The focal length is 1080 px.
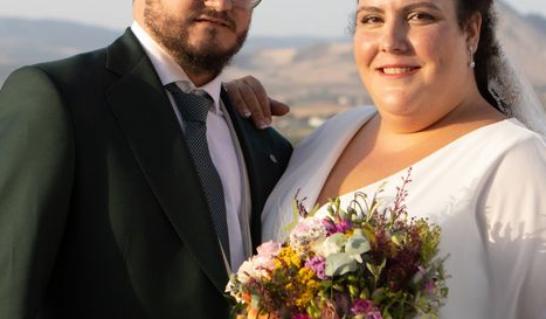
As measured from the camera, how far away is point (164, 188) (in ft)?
7.88

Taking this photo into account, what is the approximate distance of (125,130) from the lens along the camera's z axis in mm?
2425

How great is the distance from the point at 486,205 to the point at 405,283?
0.44 meters

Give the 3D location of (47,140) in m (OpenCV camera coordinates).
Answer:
(-0.48, -0.04, 2.31)

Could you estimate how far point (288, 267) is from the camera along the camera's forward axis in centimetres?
211

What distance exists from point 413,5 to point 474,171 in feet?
1.42

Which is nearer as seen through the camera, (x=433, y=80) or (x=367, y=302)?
(x=367, y=302)

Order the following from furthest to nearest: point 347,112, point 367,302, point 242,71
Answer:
point 242,71
point 347,112
point 367,302

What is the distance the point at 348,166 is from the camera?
9.40 ft

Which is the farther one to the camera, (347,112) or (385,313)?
(347,112)

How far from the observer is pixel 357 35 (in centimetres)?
269

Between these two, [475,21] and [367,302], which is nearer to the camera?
[367,302]

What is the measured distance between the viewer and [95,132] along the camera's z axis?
2.39m

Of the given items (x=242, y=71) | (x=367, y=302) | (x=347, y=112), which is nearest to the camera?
(x=367, y=302)

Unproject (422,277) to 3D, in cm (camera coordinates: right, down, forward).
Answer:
(29, 23, 211)

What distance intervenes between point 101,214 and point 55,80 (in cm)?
31

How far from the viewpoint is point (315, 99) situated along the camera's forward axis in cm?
5760

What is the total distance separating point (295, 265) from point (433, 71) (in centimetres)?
76

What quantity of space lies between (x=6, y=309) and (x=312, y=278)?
66cm

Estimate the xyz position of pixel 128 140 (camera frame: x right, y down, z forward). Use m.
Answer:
(-0.33, -0.04, 2.42)

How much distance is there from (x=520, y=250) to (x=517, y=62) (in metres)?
0.76

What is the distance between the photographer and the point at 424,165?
2591 millimetres

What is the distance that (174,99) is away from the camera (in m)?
2.61
